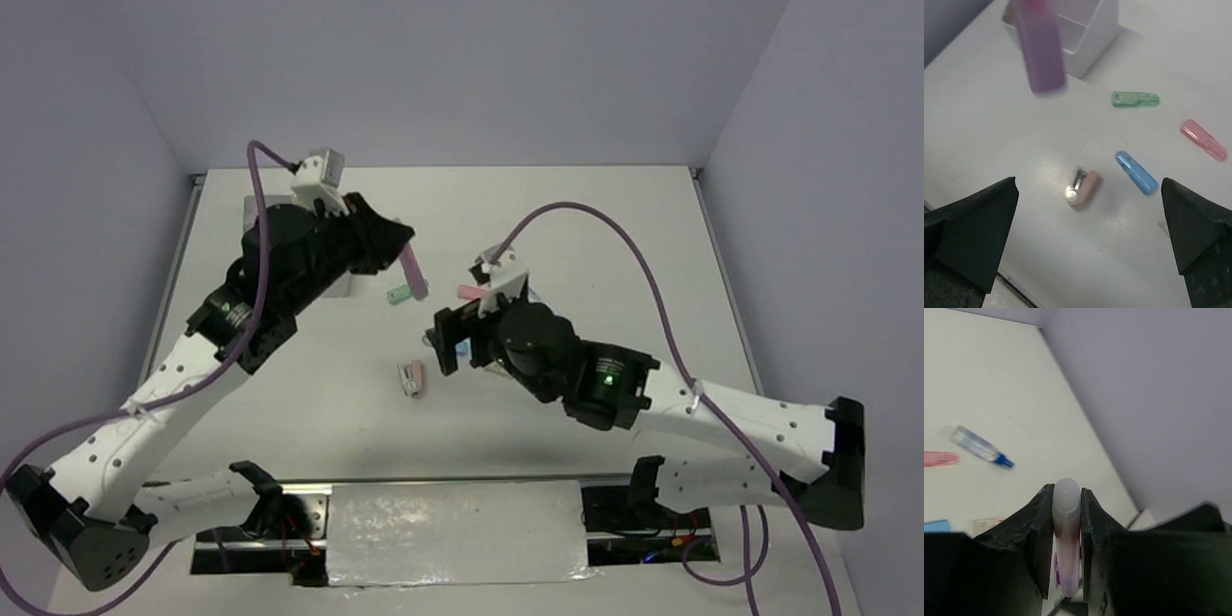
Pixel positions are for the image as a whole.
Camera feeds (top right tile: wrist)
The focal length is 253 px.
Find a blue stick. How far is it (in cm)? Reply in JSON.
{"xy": [1137, 172], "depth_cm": 39.9}
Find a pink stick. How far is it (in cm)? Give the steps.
Pixel: (1203, 138)
Edges: (1183, 122), (1225, 159)
Size in pixels = √((1225 − 1183)² + (159 − 122)²) = 56 px
True size ≈ 8.9 cm
Distance = focal length × true size ÷ size in pixels = 253 × 8.9 ÷ 56 = 40.2 cm
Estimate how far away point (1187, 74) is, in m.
0.472
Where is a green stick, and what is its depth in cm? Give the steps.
Pixel: (1136, 98)
Edges: (1110, 99), (1159, 99)
Size in pixels = 1159 − 1110 = 49 px
True size ≈ 8.8 cm
Distance = focal length × true size ÷ size in pixels = 253 × 8.8 ÷ 49 = 45.4 cm
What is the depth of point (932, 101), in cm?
53.1
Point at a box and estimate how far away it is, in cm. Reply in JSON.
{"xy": [1089, 38], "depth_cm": 44.4}
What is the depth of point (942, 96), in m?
0.532
